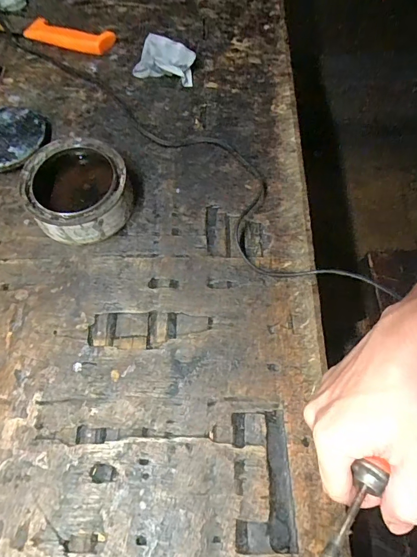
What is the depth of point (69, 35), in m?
0.50
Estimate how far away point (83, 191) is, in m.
0.38
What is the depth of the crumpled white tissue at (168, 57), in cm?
49.6
